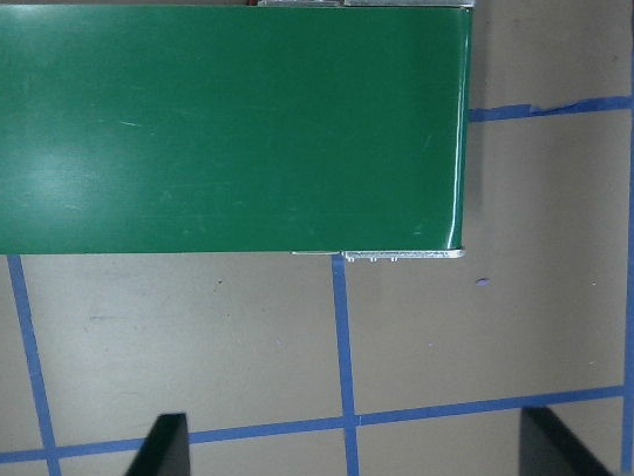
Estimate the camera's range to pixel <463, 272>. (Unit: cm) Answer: Depth: 43.3cm.
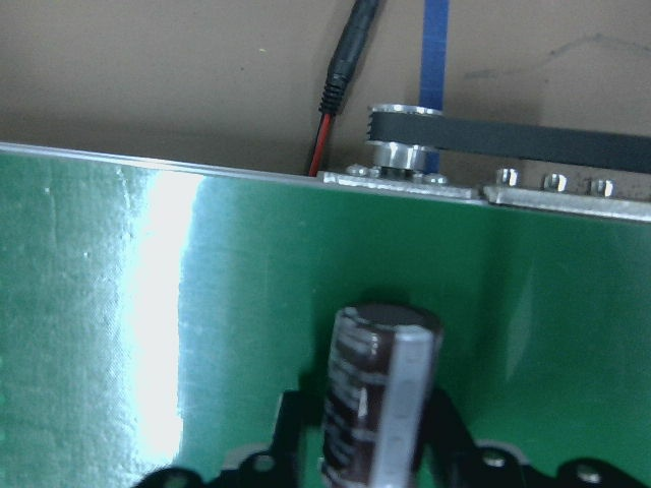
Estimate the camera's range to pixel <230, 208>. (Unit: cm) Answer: Depth: 14.8cm.
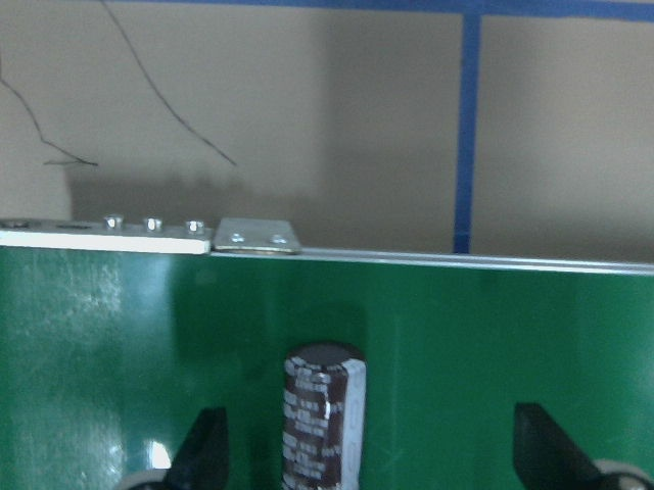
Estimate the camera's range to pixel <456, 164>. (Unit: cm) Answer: Depth: 25.4cm.
